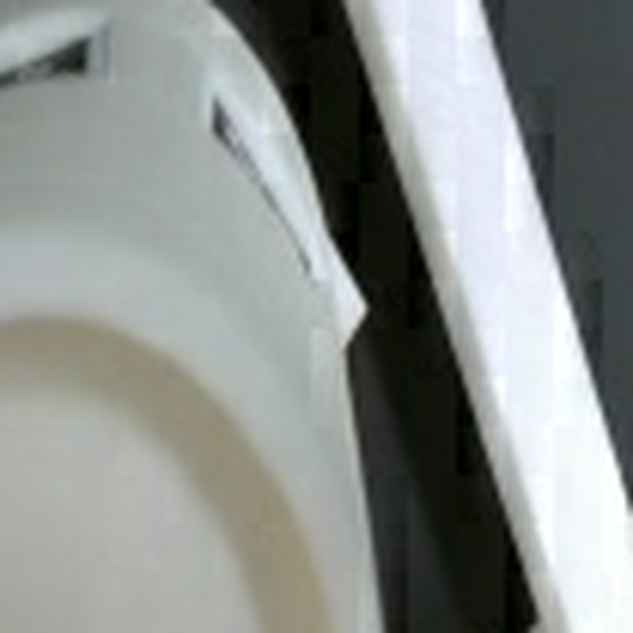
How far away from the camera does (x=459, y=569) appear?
249 millimetres

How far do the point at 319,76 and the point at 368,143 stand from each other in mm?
15

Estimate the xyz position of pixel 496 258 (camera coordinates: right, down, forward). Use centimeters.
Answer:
(3.9, -0.7, 21.4)

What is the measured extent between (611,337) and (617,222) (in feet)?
0.055

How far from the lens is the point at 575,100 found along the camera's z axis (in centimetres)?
24.3

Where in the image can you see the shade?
(69,489)

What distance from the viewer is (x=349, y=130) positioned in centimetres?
23.4

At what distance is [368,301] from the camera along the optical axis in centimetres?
23.8

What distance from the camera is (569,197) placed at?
0.805 ft

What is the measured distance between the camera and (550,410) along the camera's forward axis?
220mm

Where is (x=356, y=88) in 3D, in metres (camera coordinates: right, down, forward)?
(0.009, -0.031, 0.233)

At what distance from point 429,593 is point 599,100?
0.082 metres

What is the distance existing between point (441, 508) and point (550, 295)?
4.7 cm

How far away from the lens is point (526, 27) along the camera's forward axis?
239mm

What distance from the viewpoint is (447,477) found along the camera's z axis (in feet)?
0.808
